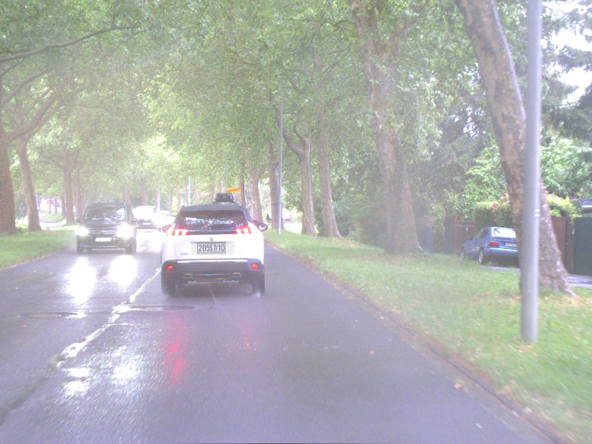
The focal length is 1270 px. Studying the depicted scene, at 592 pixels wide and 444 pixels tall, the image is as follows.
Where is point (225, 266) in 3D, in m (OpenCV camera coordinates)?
(-1.14, 0.72, 20.53)

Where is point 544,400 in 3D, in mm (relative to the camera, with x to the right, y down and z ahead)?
(1870, 1332, 9591)

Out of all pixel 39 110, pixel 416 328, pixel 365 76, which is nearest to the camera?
pixel 416 328

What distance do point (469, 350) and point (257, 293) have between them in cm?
878

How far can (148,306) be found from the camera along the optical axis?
67.7ft

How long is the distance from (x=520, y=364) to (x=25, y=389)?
4.20 metres

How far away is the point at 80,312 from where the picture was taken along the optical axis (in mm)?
18280

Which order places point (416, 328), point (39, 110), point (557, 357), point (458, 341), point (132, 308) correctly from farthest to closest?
1. point (39, 110)
2. point (132, 308)
3. point (416, 328)
4. point (458, 341)
5. point (557, 357)

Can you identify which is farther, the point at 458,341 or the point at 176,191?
the point at 176,191

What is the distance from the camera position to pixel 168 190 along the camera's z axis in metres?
20.6

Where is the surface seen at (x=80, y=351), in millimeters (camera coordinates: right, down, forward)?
(-2222, 1328, 13064)

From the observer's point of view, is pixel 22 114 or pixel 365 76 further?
pixel 22 114

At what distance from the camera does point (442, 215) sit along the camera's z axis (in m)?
60.3

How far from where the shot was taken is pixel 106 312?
59.0ft

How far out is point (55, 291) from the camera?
73.5 feet

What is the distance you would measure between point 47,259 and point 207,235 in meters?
16.0

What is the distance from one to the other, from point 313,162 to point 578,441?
55.5 meters

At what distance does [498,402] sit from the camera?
32.5 ft

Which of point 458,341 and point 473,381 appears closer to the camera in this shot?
point 473,381

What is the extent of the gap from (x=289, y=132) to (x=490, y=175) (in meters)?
13.2

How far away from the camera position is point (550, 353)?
1192 centimetres

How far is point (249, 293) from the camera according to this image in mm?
20659

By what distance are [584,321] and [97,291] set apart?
33.0ft
